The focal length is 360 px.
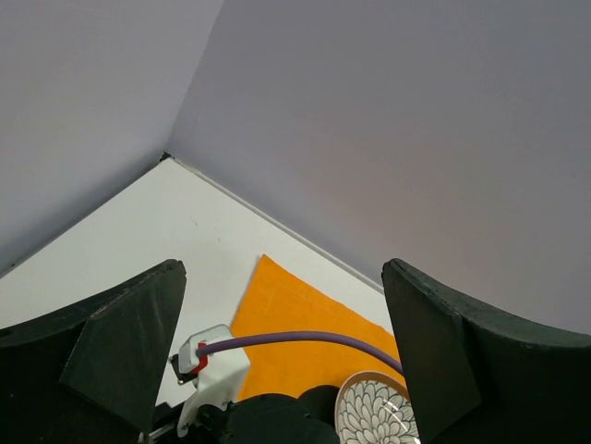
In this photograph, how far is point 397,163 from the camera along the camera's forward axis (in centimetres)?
69.3

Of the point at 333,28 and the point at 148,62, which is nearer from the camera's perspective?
the point at 148,62

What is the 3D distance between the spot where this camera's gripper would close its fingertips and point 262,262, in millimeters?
528

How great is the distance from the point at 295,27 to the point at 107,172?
395 mm

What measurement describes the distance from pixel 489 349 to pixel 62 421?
0.088m

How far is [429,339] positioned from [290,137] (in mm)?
645

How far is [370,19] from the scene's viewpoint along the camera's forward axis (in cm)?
57.9

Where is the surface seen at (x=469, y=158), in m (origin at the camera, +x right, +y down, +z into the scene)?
(0.316, -0.126, 0.661)

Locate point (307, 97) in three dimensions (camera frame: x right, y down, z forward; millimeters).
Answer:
(16, -238, 664)

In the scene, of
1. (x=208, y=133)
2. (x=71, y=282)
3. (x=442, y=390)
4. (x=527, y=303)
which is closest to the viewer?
(x=442, y=390)

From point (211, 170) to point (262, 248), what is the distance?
0.706 feet

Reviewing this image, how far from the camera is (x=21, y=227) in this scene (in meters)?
0.442

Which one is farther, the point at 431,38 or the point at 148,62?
the point at 431,38

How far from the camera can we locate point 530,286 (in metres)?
0.774

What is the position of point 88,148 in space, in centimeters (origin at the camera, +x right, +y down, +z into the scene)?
(-28.4, -10.6, 48.4)

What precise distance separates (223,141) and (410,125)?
367mm

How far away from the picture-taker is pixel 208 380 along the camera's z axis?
27.5cm

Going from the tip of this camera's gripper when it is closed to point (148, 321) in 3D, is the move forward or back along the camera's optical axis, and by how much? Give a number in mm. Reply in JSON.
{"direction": "back", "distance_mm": 35}

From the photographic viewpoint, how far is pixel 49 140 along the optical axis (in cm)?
39.7

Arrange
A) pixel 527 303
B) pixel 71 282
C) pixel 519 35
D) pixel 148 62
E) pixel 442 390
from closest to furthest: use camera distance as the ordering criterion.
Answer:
pixel 442 390 → pixel 71 282 → pixel 148 62 → pixel 519 35 → pixel 527 303

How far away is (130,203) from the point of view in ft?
1.972

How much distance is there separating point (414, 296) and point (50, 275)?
480mm

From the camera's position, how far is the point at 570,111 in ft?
1.930

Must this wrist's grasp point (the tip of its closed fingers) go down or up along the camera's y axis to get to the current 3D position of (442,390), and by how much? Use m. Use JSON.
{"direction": "down", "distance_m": 0.026}

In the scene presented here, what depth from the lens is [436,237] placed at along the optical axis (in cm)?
75.9

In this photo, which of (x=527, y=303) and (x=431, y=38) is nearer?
(x=431, y=38)

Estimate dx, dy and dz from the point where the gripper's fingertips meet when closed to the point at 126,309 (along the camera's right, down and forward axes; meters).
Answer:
(-0.042, 0.007, -0.049)
